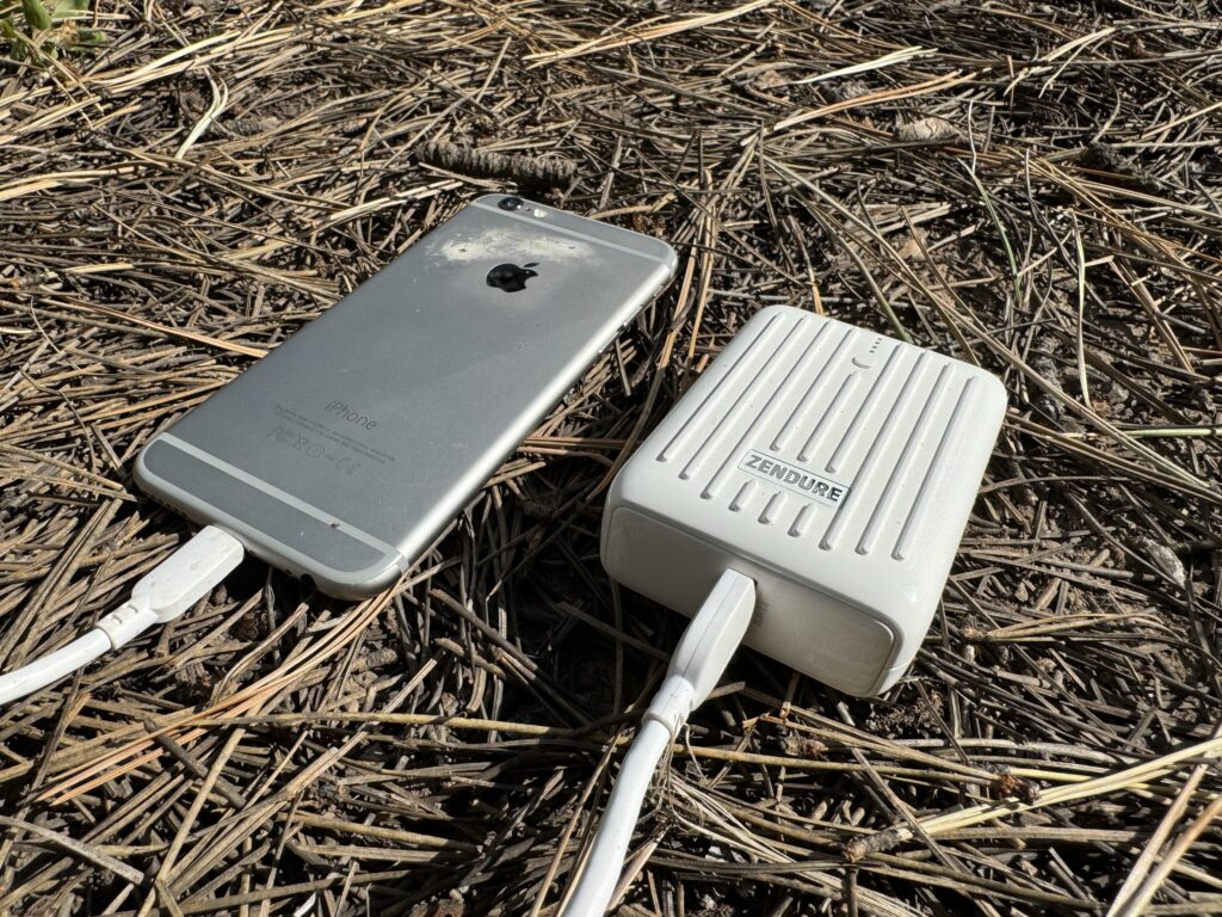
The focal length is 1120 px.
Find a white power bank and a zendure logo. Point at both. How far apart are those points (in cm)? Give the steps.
White power bank: at (810, 493), depth ≈ 19.9 cm
Zendure logo: at (795, 478), depth ≈ 20.1 cm
Gap in the image plane ≈ 0.4 cm
Depth gap = 20.1 - 19.9 = 0.2 cm
Straight-line distance = √(gap in the image plane² + depth gap²) = √(0.4² + 0.2²) = 0.4 cm
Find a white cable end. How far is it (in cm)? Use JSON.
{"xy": [704, 651], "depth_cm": 18.5}
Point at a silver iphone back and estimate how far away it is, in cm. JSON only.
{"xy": [407, 393], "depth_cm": 24.0}
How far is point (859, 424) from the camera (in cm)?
21.3
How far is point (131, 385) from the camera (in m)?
0.257
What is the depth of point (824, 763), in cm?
19.9
